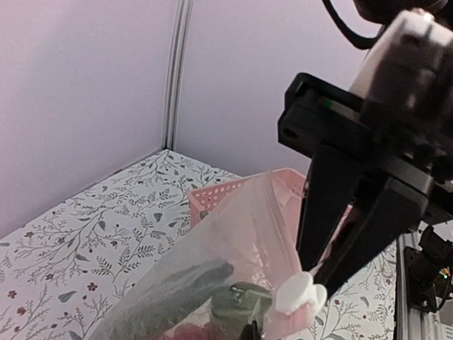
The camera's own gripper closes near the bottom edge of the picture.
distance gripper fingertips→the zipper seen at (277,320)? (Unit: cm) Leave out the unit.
1.4
